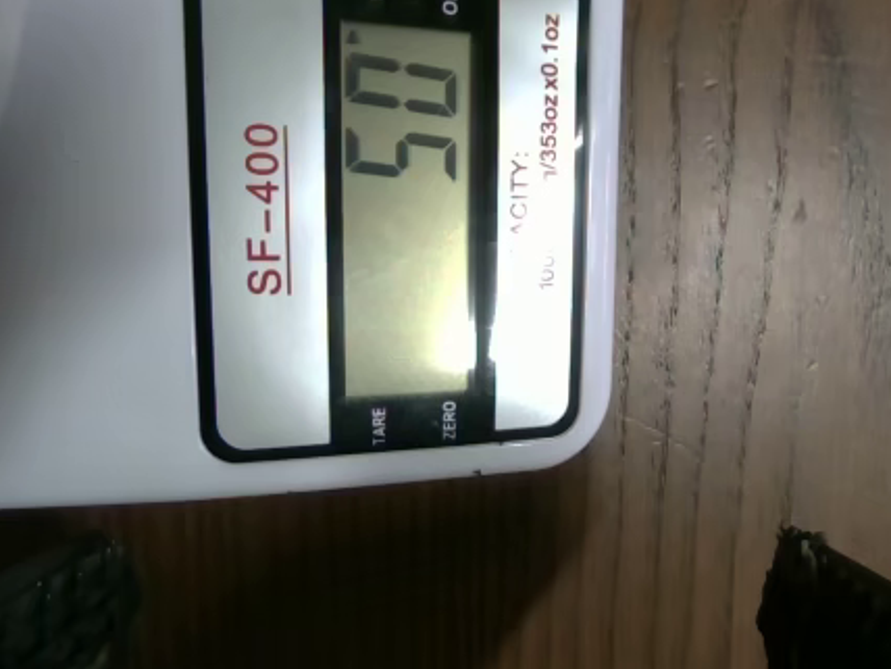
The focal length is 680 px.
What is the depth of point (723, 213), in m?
0.124
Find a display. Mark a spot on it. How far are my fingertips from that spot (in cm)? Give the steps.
Where the fingertips would meet: pixel (449, 577), depth ~ 9.5 cm
Display: pixel (406, 107), depth ~ 9.4 cm
Forward = object depth - fingertip depth = 9.4 - 9.5 = -0.1 cm
Right of the fingertips ~ -0.6 cm
Down from the fingertips ~ -6.6 cm
Straight-line distance = sqrt(forward**2 + right**2 + down**2) = sqrt((-0.1)**2 + (-0.6)**2 + (-6.6)**2) = 6.6 cm
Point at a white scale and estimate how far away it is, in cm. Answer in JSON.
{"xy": [259, 294], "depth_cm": 9.1}
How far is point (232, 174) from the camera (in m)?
0.089
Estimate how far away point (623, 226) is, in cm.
12.1
